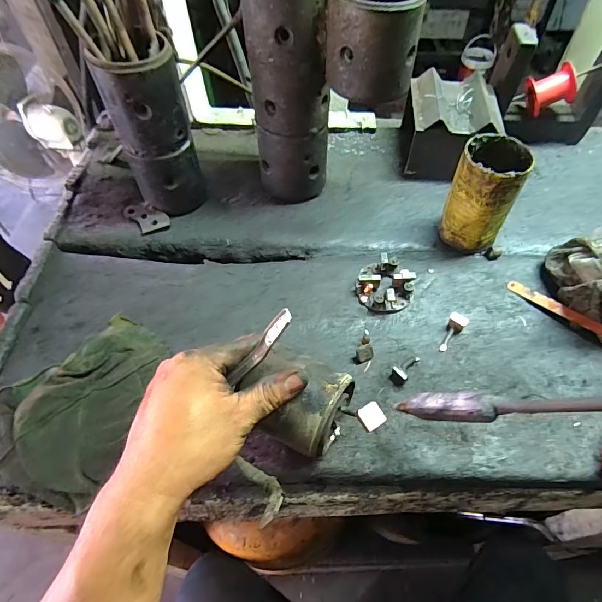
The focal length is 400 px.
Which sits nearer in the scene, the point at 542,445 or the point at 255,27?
the point at 542,445

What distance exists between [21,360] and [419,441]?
0.417 m

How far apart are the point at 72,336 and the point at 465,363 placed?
1.429 ft

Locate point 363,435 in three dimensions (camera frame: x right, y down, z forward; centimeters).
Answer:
(6.2, 13.4, 37.5)

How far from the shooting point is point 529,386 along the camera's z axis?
396 millimetres

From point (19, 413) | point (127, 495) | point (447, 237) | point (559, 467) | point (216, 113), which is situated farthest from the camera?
point (216, 113)

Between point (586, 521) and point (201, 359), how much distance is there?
68.5 centimetres

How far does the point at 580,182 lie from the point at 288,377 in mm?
577

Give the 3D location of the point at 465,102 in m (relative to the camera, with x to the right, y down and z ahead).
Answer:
(0.228, -0.266, 0.561)

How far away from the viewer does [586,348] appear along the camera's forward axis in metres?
0.420

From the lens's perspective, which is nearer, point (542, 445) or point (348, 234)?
point (542, 445)

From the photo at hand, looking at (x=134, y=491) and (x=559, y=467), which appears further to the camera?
(x=559, y=467)

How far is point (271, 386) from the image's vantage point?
1.016ft

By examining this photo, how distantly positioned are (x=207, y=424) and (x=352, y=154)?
1.609ft

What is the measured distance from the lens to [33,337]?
0.456 m

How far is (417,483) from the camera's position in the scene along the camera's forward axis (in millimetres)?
354

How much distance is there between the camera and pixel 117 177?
2.015 feet

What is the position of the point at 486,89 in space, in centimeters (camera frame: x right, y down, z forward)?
(26.2, -29.0, 57.2)

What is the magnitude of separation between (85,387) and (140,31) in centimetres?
36.2

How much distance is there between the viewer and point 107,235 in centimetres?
53.6

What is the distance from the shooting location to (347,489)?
0.364 meters

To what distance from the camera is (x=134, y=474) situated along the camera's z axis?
0.866 feet

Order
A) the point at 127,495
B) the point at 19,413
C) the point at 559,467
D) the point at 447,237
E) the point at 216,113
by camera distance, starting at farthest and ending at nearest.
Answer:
1. the point at 216,113
2. the point at 447,237
3. the point at 19,413
4. the point at 559,467
5. the point at 127,495
